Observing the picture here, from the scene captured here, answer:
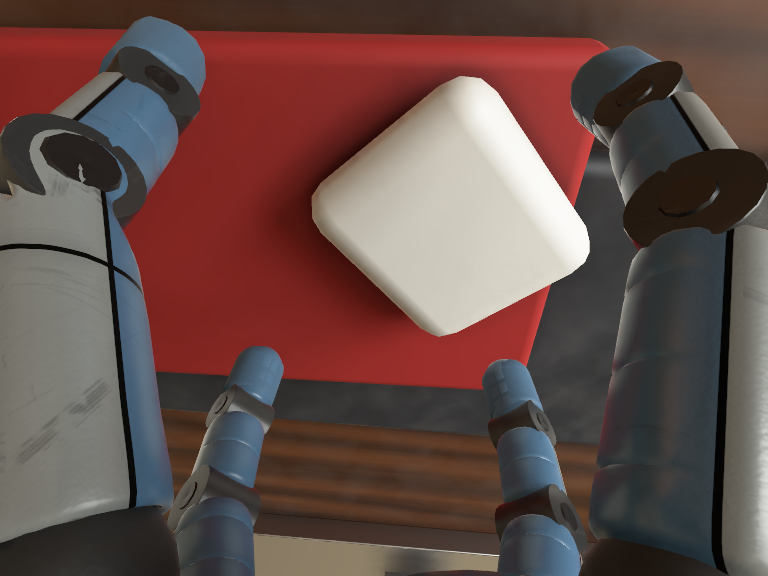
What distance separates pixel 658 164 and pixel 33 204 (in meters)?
0.085

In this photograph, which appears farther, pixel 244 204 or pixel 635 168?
pixel 244 204

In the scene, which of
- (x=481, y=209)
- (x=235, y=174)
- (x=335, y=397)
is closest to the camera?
(x=481, y=209)

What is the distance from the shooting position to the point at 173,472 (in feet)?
1.581

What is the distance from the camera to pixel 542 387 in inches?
12.82

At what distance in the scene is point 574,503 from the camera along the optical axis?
0.467 m

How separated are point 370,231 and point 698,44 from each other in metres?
0.172

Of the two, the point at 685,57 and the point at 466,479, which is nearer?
the point at 685,57

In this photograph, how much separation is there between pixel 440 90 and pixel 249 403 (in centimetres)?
12.6

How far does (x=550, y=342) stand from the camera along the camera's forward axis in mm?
298

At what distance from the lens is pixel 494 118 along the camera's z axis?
159mm

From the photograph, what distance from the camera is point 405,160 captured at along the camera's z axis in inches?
6.59

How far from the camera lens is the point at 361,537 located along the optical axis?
1.668 feet

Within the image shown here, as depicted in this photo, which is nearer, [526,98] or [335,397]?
[526,98]

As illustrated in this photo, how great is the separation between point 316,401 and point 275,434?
9.9 cm

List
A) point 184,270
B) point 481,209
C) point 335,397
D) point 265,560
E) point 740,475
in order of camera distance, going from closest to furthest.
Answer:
point 740,475, point 481,209, point 184,270, point 335,397, point 265,560

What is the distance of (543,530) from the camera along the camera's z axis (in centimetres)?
11.3

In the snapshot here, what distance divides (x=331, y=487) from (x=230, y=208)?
1.181ft

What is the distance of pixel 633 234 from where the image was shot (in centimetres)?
6.5

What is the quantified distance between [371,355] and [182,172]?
14.3 cm

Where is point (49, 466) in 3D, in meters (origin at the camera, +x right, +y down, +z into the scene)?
(-0.030, 0.016, 0.041)

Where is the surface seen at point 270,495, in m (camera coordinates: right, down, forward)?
(-0.124, 0.226, 0.499)

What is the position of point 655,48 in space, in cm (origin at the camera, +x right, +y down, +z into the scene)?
(12.4, -10.9, 20.8)
